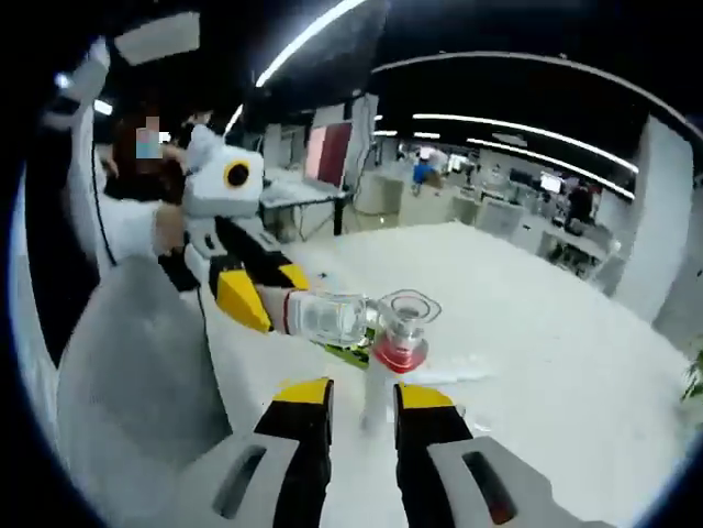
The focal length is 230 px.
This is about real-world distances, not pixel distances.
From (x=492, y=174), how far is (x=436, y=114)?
1.777m

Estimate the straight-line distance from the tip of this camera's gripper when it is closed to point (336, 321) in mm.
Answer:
41

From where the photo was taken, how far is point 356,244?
0.711 m

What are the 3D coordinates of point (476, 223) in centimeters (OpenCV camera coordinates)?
(87.6, -40.7, 167.2)

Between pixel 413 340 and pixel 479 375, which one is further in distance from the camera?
pixel 479 375

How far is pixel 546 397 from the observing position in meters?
0.244

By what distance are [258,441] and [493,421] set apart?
0.299 meters

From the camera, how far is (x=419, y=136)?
438.7 cm

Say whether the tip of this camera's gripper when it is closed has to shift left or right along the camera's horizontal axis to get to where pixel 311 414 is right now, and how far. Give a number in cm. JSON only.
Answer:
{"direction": "left", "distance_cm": 3.1}

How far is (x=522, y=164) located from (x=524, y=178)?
0.321 m

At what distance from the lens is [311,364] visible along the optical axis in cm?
30.2

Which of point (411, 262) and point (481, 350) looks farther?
point (411, 262)

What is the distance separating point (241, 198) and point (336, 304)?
0.495ft

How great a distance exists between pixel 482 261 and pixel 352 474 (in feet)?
2.381

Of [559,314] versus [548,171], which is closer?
[559,314]

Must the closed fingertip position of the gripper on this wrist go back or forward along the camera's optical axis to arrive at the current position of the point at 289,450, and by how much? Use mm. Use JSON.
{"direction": "back", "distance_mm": 78}

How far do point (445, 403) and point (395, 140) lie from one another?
542.3 centimetres

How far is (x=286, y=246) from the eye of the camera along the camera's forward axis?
0.647 m

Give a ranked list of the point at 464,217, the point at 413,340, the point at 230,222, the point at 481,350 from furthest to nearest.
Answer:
the point at 464,217 → the point at 481,350 → the point at 230,222 → the point at 413,340

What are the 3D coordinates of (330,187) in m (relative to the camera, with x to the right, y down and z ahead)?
(-0.122, -0.298, 0.748)

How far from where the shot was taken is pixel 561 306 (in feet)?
1.623

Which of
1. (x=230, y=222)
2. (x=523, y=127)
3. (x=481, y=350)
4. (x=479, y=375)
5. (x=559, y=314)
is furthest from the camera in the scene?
(x=523, y=127)

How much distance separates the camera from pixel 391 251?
69.7 centimetres

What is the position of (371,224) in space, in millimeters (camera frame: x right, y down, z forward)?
(91, -749, 3429)

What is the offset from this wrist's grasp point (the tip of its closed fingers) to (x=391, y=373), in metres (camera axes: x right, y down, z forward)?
(0.009, 0.020, 0.039)

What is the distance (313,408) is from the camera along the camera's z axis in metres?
0.075

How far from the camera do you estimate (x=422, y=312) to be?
0.157m
